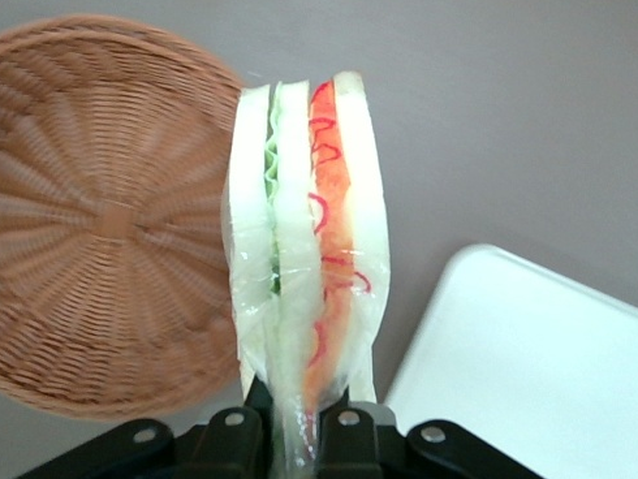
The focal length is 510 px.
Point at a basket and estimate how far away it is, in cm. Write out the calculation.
Position in the image: (68, 212)
Edge pixels: (77, 416), (84, 15)
Apparent size = sqrt((84 - 77)^2 + (416 - 15)^2) = 401 px
True size ≈ 28.8 cm
Depth = focal length * true size / apparent size = 510 * 28.8 / 401 = 36.6 cm
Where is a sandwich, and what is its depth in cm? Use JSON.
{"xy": [309, 251], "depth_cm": 13.7}
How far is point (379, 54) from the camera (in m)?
0.408
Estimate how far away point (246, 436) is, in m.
0.111
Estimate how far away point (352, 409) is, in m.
0.120
